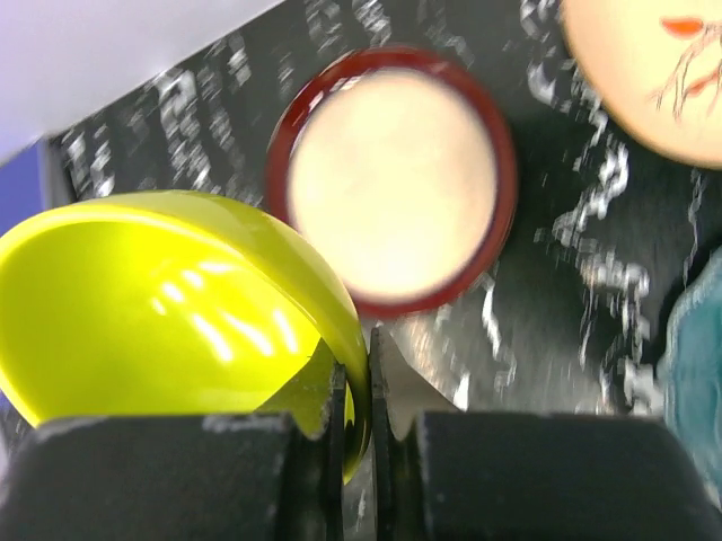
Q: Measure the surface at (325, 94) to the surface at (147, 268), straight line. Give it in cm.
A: It's about 24.3 centimeters.
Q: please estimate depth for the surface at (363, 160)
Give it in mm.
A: About 347 millimeters.
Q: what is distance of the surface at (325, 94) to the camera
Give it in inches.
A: About 13.6 inches.
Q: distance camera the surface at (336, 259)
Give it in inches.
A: Close to 14.5 inches.
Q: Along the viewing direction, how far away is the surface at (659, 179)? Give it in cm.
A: Its depth is about 27.0 centimeters.
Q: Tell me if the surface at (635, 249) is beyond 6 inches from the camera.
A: yes
